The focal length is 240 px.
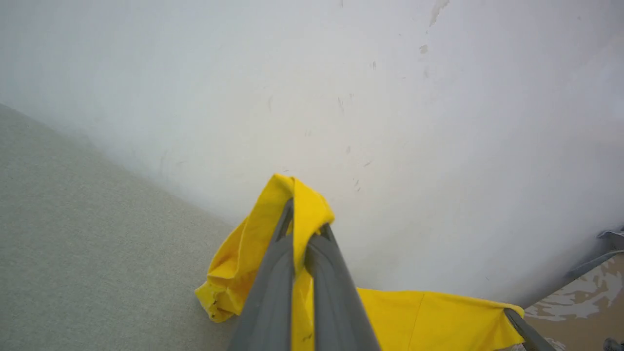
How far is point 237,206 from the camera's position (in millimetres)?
609

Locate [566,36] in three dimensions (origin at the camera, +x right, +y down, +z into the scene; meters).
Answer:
(0.582, -0.302, 0.500)

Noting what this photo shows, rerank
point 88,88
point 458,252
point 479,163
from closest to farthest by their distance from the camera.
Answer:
1. point 88,88
2. point 479,163
3. point 458,252

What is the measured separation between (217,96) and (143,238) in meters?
0.290

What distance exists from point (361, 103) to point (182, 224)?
0.407m

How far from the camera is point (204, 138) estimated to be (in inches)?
20.63

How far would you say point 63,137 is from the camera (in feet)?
1.231

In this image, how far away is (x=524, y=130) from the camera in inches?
22.23

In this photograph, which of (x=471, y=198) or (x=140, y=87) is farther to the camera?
(x=471, y=198)

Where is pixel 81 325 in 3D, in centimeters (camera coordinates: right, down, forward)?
(-21.6, 14.8, 21.8)

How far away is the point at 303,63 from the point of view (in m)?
0.463

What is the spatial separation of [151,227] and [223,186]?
0.232 meters

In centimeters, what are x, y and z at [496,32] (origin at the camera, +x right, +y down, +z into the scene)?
(38.6, -28.5, 47.6)

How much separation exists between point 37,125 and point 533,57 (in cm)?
95.0

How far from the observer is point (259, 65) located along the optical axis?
461mm

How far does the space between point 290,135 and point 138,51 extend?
32.4cm

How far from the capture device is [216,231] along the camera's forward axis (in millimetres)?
439

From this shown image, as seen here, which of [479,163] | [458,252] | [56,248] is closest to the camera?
[56,248]

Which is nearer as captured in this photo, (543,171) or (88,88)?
(88,88)

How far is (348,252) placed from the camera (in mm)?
702

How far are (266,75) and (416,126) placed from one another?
339mm

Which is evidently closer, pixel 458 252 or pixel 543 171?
pixel 543 171

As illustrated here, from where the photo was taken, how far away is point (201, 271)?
1.146 ft
